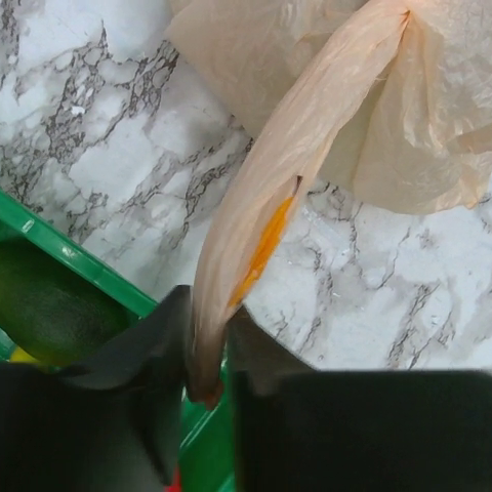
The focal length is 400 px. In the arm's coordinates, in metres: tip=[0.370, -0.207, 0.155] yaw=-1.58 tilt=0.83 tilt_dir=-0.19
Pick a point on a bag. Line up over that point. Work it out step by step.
Bag: pixel (421, 89)
Going straight down, the gripper lands at: (203, 301)
Error right in the image ≈ 0.097 m
Error up in the image ≈ 0.088 m
Image right, in the arm's axes = (cos(yaw), sin(yaw)) = (cos(-1.58), sin(-1.58)) = (-0.009, -1.000)
Image up, in the arm's axes = (-sin(yaw), cos(yaw)) = (1.000, -0.009)
Move = error right × image right + error up × image up = 0.097 × (-0.009, -1.000) + 0.088 × (1.000, -0.009) = (0.087, -0.098) m
Target = tip + move = (0.370, -0.207) + (0.087, -0.098) = (0.457, -0.305) m
Length of the move = √(0.087² + (-0.098)²) = 0.131 m
Lined up already (within 0.02 m)? 0.131 ≥ 0.02, so no
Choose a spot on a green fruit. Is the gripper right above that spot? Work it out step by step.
Green fruit: pixel (57, 317)
Going straight down, the gripper lands at: (203, 301)
Error right in the image ≈ -0.067 m
Error up in the image ≈ -0.020 m
Image right, in the arm's axes = (cos(yaw), sin(yaw)) = (cos(-1.58), sin(-1.58)) = (-0.009, -1.000)
Image up, in the arm's axes = (-sin(yaw), cos(yaw)) = (1.000, -0.009)
Move = error right × image right + error up × image up = -0.067 × (-0.009, -1.000) + (-0.020) × (1.000, -0.009) = (-0.019, 0.067) m
Target = tip + move = (0.370, -0.207) + (-0.019, 0.067) = (0.351, -0.140) m
Length of the move = √((-0.019)² + 0.067²) = 0.070 m
Lined up (within 0.02 m)? 0.070 ≥ 0.02, so no
